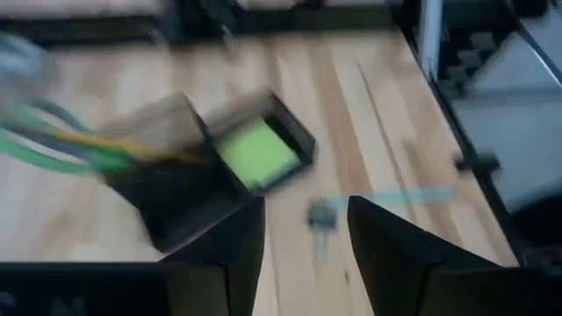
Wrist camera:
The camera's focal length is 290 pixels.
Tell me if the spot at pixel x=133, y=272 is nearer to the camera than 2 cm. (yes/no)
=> no
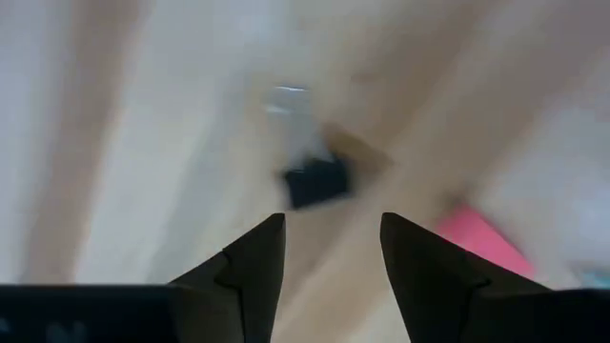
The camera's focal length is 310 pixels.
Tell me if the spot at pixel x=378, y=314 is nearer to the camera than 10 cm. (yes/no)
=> no
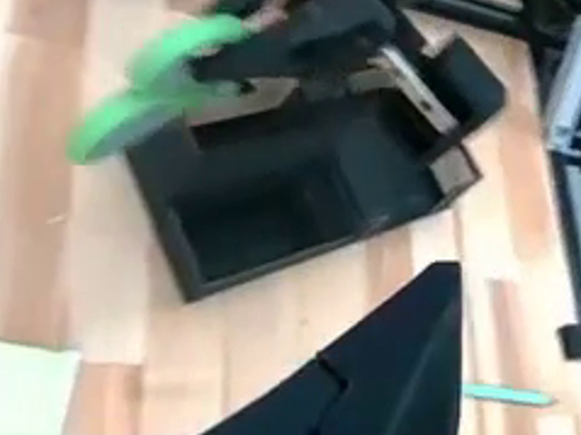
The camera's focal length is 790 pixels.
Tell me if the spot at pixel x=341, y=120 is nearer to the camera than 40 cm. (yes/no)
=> no
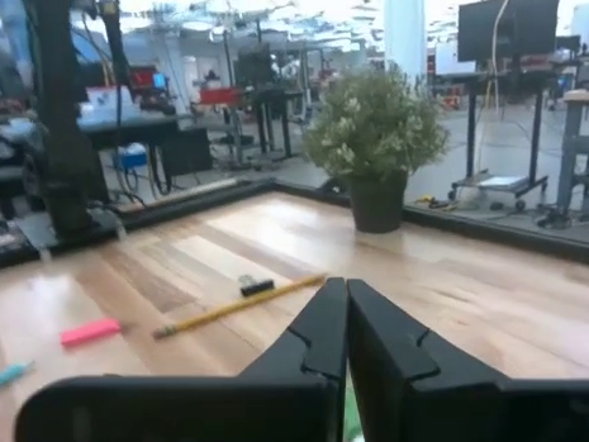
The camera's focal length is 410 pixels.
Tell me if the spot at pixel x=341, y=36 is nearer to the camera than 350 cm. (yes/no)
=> no
